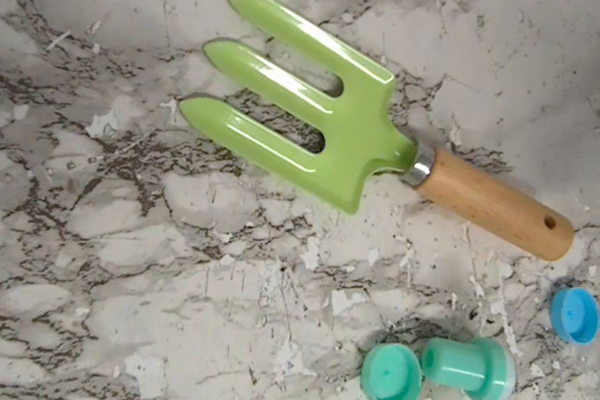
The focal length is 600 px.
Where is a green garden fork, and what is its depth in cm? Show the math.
Location: (367, 147)
Edge pixels: (204, 46), (558, 258)
Apparent size = √((558 - 204)² + (258 - 46)²) = 413 px
Physical size ≈ 18.9 cm
Distance = focal length × physical size / apparent size = 600 × 18.9 / 413 = 27.5 cm
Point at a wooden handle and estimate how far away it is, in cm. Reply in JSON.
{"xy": [462, 188], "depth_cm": 26.9}
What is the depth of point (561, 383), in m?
0.302
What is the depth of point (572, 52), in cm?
34.8
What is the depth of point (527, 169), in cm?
31.8
